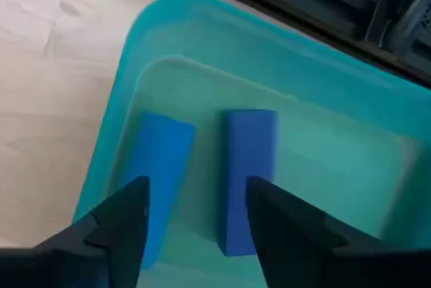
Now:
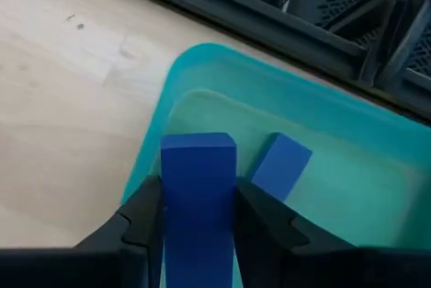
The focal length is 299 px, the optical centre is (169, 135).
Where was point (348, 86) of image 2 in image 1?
[348, 47]
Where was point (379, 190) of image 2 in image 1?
[373, 167]
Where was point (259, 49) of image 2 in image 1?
[243, 1]
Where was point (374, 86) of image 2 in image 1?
[382, 47]
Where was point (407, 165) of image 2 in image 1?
[403, 137]
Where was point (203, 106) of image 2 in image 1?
[174, 76]
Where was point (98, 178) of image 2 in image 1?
[46, 175]
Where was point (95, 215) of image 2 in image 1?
[45, 220]
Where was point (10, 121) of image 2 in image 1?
out of view
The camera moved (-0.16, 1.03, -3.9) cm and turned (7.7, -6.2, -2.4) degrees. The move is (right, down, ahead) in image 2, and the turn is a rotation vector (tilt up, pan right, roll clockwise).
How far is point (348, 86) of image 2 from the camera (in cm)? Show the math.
In image 1: (348, 47)
Lens distortion: small
Without the rotation = (348, 47) rotated by (-7.7, 6.2, 2.4) degrees = (392, 93)
Shift in x = 392 - 348 = 44 px
Pixels from centre = 392 - 169 = 223 px
Depth = (focal length * move right - pixels from centre * move ahead) / shift = (299 * (-0.16) - 223 * (-3.9)) / 44 = (-47.84 - (-869.7)) / 44 = 821.86 / 44 = 18.7 cm
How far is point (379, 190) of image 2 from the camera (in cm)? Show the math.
In image 1: (373, 167)
Lens distortion: small
Without the rotation = (373, 167) rotated by (-7.7, 6.2, 2.4) degrees = (428, 224)
Shift in x = 428 - 379 = 49 px
Pixels from centre = 428 - 169 = 259 px
Depth = (focal length * move right - pixels from centre * move ahead) / shift = (299 * (-0.16) - 259 * (-3.9)) / 49 = (-47.84 - (-1010.1)) / 49 = 962.26 / 49 = 19.6 cm
